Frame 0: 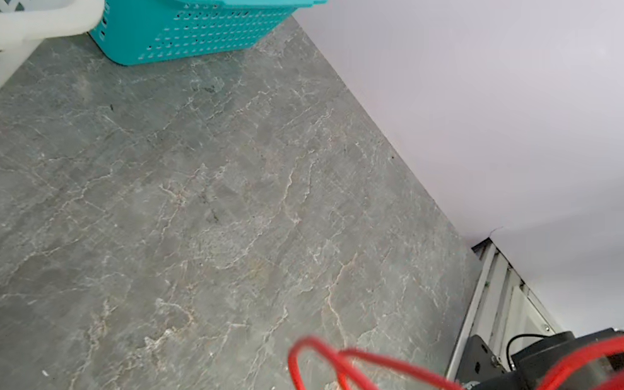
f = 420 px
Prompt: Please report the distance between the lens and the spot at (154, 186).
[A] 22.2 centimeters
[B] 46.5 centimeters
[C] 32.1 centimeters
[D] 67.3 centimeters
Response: [C] 32.1 centimeters

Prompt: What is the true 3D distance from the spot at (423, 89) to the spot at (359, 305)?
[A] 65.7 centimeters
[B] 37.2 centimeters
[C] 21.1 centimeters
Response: [B] 37.2 centimeters

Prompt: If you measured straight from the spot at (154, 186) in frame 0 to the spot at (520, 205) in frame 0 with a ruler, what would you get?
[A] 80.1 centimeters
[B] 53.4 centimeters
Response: [B] 53.4 centimeters

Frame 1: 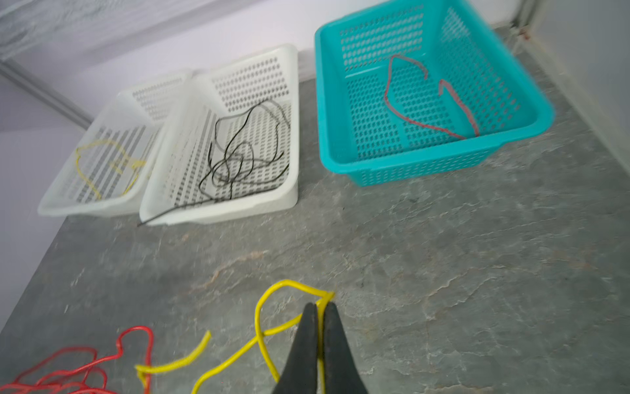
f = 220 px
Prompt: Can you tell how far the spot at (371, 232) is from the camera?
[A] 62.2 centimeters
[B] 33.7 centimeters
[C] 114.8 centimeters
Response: [B] 33.7 centimeters

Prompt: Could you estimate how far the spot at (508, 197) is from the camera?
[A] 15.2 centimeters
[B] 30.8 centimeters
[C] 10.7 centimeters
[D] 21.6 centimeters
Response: [B] 30.8 centimeters

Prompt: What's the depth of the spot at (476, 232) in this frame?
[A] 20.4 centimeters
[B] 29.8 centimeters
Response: [B] 29.8 centimeters

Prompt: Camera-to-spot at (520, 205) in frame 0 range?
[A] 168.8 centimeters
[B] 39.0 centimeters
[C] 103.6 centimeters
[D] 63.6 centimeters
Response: [D] 63.6 centimeters

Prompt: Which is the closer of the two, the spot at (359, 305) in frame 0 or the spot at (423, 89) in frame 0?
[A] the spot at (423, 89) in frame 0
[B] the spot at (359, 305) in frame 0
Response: [B] the spot at (359, 305) in frame 0

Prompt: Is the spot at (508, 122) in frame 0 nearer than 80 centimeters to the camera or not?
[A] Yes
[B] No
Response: [A] Yes

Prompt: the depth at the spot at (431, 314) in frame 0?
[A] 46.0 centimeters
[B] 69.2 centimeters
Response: [A] 46.0 centimeters

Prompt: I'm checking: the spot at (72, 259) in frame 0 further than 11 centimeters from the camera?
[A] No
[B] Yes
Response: [B] Yes

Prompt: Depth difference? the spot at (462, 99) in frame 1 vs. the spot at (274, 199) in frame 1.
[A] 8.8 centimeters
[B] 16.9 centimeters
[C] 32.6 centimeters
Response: [A] 8.8 centimeters

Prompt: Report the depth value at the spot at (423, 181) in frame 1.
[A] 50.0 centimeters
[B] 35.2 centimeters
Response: [B] 35.2 centimeters

